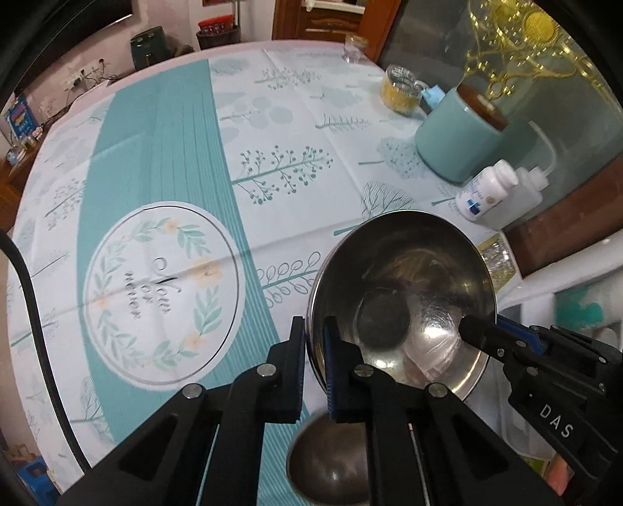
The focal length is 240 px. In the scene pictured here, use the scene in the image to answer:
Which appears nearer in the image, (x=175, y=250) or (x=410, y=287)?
(x=410, y=287)

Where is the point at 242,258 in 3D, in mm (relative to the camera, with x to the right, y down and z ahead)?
(-67, -5, 230)

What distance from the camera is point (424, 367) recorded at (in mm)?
141

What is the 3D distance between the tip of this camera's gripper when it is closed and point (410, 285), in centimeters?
7.9

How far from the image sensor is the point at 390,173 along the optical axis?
296mm

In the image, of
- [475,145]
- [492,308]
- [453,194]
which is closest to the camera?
[492,308]

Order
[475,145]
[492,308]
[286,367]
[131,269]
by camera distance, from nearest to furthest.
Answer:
[286,367] < [492,308] < [131,269] < [475,145]

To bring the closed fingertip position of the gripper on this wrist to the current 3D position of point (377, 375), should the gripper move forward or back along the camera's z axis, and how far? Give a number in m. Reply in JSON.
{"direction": "back", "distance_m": 0.056}

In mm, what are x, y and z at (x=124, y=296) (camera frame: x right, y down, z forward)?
(-197, 34, 196)

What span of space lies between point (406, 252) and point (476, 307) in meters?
0.07

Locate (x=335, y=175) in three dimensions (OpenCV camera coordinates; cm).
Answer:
(3.0, -10.8, 27.9)

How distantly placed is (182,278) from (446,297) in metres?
0.23

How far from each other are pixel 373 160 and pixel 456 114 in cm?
13.9

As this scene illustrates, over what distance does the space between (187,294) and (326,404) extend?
6.62 inches

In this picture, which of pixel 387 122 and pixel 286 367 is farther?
pixel 387 122

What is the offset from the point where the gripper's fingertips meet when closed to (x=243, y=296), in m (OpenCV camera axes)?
(-0.063, -0.005, 0.088)

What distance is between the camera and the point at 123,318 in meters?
0.19

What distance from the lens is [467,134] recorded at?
23.2cm

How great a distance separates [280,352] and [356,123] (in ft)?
1.16

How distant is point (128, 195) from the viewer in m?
0.23

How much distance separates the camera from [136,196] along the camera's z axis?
231 mm

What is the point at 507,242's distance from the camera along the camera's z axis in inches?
11.82

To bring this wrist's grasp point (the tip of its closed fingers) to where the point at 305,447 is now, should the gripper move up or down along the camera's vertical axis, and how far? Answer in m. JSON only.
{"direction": "down", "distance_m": 0.101}

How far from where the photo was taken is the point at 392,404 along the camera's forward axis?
61 millimetres

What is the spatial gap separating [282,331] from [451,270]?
0.15 meters

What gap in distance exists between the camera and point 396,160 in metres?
0.31

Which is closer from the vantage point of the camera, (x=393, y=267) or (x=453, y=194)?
(x=393, y=267)
